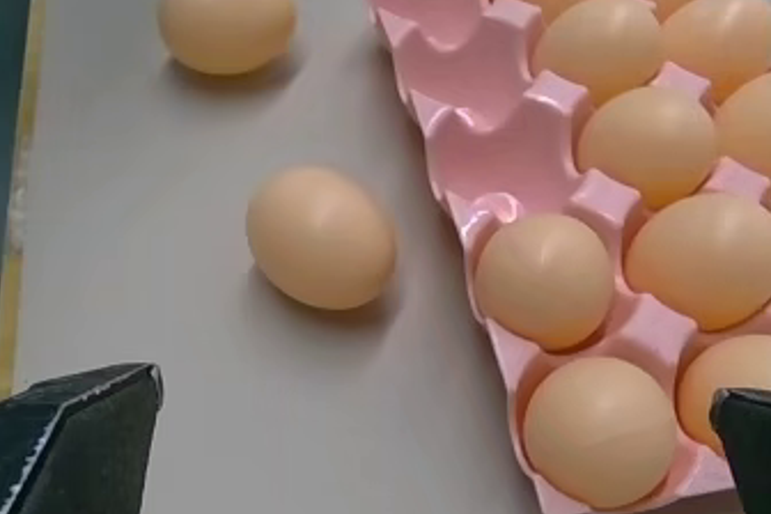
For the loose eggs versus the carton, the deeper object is the carton.
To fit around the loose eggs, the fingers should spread 4.3 centimetres.
